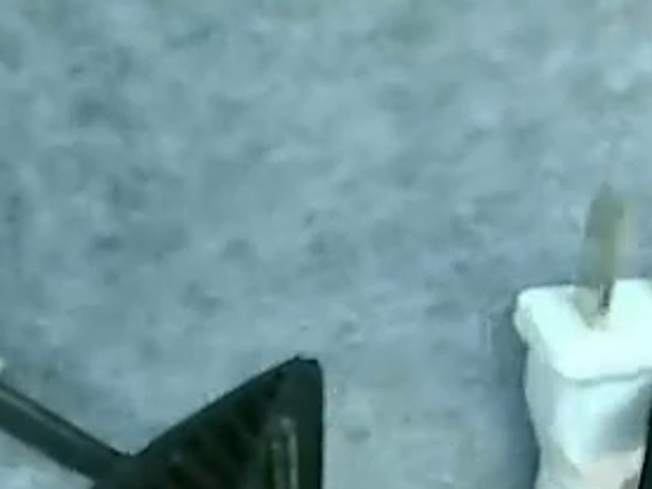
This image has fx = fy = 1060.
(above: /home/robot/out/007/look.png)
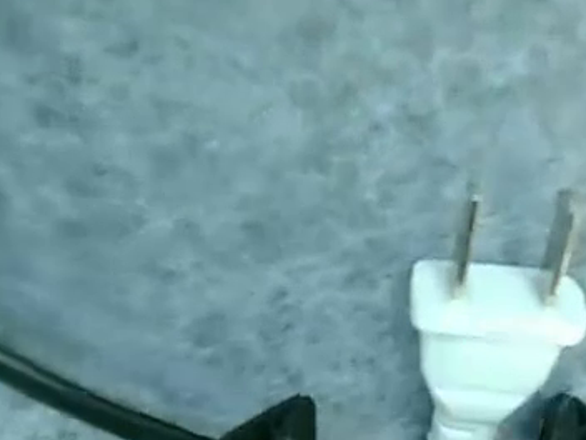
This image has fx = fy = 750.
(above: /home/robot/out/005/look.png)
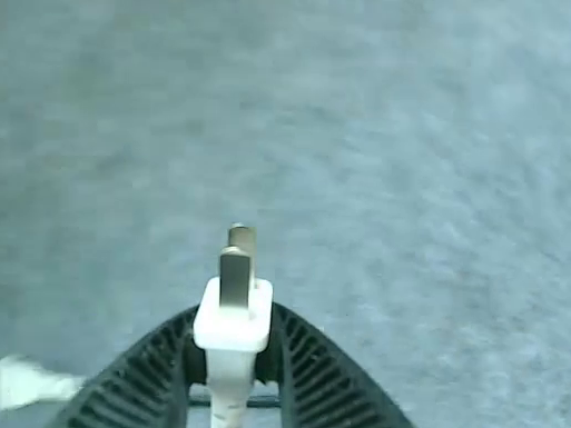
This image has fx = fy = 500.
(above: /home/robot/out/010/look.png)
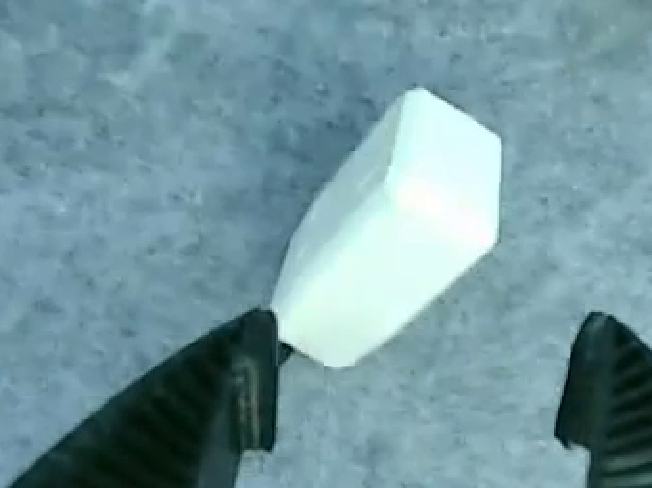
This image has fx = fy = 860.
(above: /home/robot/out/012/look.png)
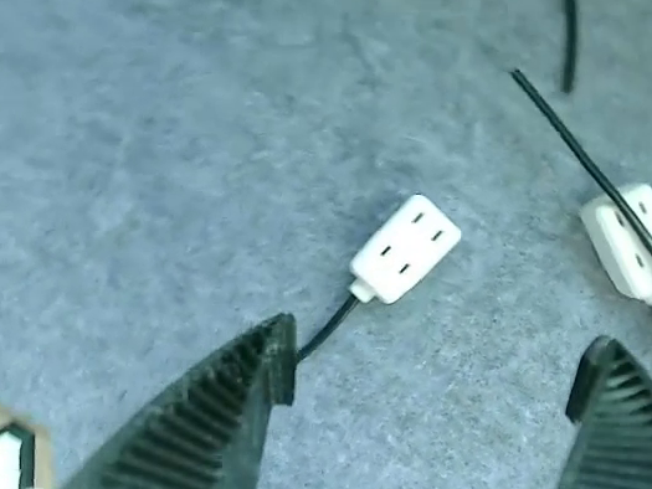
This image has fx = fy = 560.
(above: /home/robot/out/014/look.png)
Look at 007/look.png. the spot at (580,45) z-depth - 10.4 centimeters
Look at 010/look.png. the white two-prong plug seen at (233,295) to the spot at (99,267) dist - 14.1 centimeters
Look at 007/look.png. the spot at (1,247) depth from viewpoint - 11.7 centimeters
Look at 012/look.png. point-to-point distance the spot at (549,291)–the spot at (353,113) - 6.2 centimeters
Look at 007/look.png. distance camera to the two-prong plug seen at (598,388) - 11.7 centimeters
